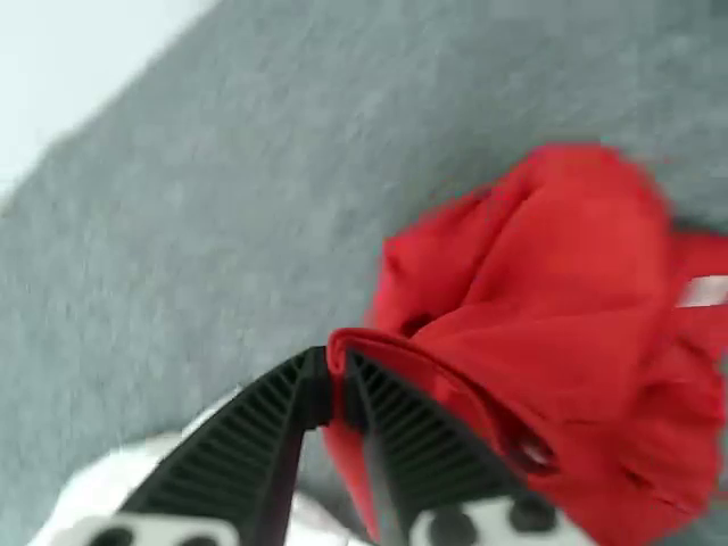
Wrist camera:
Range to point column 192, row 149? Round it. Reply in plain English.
0.38 meters, roughly.
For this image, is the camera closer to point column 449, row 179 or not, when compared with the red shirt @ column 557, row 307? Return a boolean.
false
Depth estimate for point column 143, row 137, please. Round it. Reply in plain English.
Its depth is about 0.40 meters.
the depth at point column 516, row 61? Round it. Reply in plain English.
Point column 516, row 61 sits about 0.32 meters away.
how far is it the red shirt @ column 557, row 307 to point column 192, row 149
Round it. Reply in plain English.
My estimate is 0.28 meters.
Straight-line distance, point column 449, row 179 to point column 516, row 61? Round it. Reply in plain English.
~0.08 meters
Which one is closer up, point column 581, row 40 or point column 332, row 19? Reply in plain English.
It looks like point column 581, row 40 is nearer.
